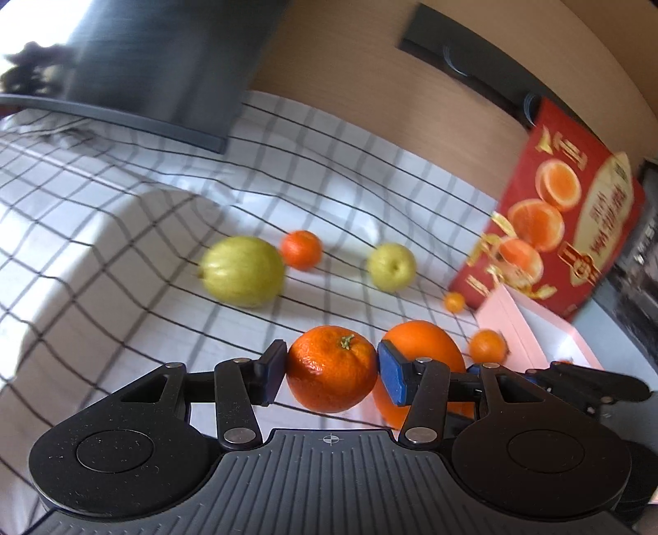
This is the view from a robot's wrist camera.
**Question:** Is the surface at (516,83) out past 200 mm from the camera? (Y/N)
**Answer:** Y.

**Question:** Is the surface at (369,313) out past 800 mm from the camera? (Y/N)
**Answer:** N.

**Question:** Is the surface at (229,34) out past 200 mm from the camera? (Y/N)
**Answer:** Y.

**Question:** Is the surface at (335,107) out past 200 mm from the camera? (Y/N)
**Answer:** Y.

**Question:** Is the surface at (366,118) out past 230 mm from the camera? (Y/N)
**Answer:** Y.

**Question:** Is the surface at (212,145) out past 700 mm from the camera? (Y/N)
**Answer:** N.

